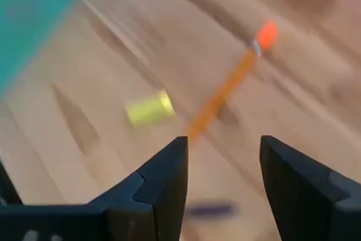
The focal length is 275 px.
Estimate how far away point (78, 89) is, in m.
0.34
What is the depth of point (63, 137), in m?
0.33
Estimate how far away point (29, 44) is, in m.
0.38
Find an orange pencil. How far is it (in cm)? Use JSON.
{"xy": [221, 93], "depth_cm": 26.8}
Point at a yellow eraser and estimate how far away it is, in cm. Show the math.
Pixel: (151, 106)
Endpoints: (128, 119), (171, 101)
Size in pixels = sqrt((171 - 128)^2 + (119 - 101)^2) = 47 px
Physical size ≈ 5.2 cm
Depth = focal length * physical size / size in pixels = 275 * 5.2 / 47 = 30.4 cm
